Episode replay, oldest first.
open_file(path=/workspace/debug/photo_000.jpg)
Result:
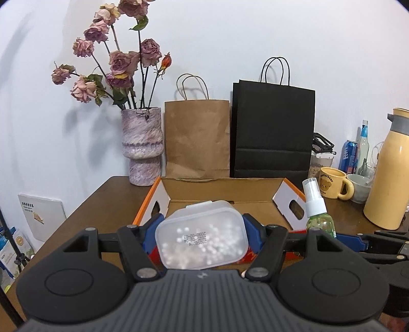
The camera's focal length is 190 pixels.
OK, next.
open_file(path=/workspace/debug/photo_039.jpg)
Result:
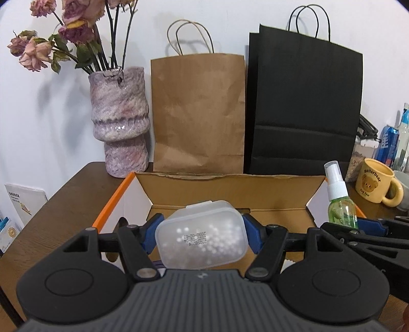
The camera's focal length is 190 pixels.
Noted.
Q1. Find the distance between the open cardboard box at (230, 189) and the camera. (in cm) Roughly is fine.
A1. 30 cm.

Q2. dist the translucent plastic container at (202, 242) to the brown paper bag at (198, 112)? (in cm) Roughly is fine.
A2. 32 cm.

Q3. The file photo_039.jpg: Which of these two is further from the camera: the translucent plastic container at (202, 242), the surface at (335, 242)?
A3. The translucent plastic container at (202, 242).

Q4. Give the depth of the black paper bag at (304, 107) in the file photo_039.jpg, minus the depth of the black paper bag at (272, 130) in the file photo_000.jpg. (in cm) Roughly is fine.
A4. -21 cm.

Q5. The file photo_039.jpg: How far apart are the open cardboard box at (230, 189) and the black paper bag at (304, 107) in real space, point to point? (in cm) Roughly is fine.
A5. 22 cm.

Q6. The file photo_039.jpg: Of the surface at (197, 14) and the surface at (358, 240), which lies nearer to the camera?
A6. The surface at (358, 240).

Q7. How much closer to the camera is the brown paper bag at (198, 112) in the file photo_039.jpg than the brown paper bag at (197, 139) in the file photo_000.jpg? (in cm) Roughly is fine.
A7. 20 cm.

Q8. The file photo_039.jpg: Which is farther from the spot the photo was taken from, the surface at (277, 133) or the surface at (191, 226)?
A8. The surface at (277, 133).

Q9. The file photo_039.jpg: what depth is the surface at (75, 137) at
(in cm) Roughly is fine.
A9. 50 cm.

